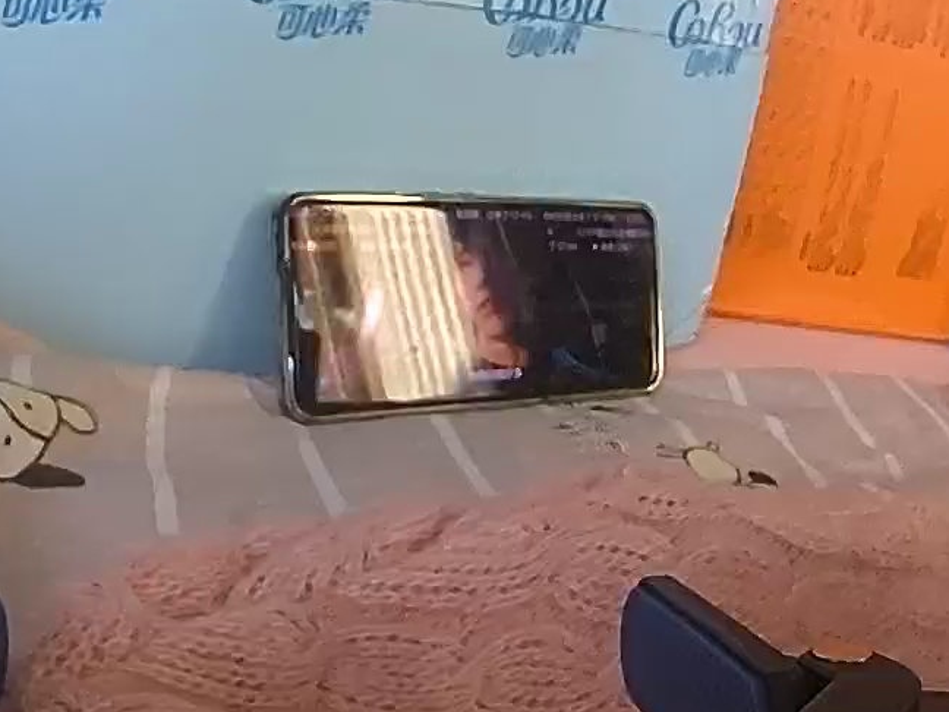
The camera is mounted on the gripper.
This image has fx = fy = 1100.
Input: Could a parallel gripper set to 6 inches close around the phone near (415,302)? (yes/no)
Output: Yes.
Input: Which has more distance from the camera: the phone near (415,302) or the orange sheet?
Output: The orange sheet lies farther out.
